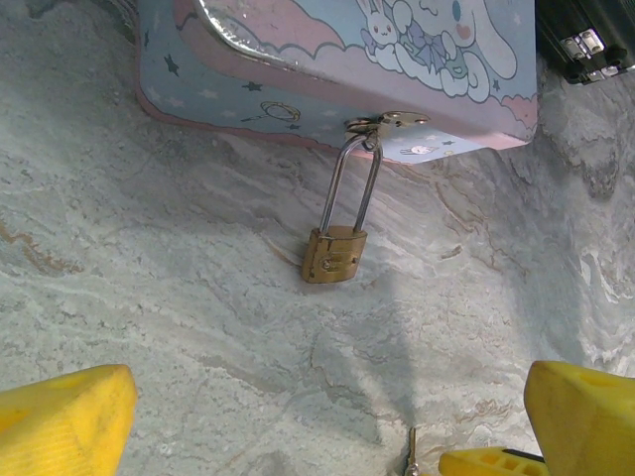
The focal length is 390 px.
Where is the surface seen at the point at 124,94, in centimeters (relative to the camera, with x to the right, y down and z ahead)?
(-7.7, -5.6, 14.9)

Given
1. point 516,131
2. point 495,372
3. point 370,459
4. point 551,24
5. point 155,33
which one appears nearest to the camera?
point 155,33

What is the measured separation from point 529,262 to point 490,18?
23.1 centimetres

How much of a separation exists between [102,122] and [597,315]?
497 mm

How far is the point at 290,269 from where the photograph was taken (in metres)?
0.192

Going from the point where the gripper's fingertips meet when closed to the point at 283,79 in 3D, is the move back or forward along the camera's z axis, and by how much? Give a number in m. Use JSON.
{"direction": "forward", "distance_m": 0.020}

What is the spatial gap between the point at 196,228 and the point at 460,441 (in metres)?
0.235

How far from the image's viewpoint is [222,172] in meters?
0.172

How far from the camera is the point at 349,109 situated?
145 millimetres

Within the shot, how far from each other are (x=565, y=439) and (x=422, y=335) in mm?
172

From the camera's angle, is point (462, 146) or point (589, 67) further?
point (589, 67)

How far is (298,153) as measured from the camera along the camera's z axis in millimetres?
197

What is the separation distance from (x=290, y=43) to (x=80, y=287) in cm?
11.0

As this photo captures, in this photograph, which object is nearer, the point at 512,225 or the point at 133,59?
the point at 133,59

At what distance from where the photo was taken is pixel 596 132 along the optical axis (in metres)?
0.443

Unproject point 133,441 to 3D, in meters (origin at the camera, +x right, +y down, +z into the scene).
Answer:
(-0.072, 0.078, 0.147)

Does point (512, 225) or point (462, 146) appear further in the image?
point (512, 225)

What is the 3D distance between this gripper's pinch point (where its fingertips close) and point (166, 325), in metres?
0.090

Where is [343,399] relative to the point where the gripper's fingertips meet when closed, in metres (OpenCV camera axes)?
(0.010, 0.051, 0.116)

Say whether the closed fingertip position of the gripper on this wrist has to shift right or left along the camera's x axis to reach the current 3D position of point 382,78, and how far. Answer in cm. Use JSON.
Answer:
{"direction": "right", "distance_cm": 1.9}

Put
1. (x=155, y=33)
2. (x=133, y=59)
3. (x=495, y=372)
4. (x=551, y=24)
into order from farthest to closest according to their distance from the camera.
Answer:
1. (x=551, y=24)
2. (x=495, y=372)
3. (x=133, y=59)
4. (x=155, y=33)

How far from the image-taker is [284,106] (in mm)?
142

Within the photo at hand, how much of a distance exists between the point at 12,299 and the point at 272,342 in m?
0.101

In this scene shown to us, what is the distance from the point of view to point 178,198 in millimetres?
160

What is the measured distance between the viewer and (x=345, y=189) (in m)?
0.216

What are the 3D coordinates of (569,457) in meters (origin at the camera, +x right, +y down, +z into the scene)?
(0.050, 0.044, 0.078)

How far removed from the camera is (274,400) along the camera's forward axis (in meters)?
0.184
